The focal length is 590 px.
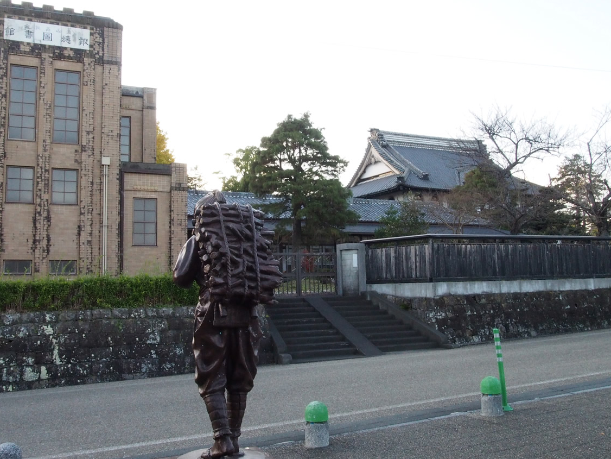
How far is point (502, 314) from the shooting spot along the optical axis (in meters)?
17.9

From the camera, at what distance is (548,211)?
23696mm

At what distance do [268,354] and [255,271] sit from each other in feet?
32.8

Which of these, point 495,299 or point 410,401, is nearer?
point 410,401

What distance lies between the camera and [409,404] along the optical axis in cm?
854

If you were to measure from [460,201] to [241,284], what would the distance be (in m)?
22.4

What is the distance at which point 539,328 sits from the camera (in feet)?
60.8

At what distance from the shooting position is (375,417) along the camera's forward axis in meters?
7.71

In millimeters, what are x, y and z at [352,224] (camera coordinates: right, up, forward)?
(2068, 243, 26129)

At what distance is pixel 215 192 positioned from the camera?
479 cm

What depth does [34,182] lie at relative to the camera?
20002 millimetres

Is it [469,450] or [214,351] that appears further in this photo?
[469,450]

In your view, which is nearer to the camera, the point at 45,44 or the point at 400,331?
the point at 400,331

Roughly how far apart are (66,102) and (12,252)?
553 cm

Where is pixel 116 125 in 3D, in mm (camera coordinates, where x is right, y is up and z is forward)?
(-6877, 3768, 21260)

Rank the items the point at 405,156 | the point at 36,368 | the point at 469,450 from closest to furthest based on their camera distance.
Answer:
the point at 469,450
the point at 36,368
the point at 405,156

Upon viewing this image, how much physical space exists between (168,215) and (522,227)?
47.3 ft

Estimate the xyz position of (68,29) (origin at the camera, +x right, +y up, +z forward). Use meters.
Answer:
(-8.35, 7.06, 20.47)

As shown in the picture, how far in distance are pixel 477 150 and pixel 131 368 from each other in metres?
15.8

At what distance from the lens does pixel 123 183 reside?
21.3 meters

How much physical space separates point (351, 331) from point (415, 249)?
337 centimetres

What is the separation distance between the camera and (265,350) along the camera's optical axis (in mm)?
14162

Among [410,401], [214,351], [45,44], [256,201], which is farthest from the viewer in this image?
[256,201]
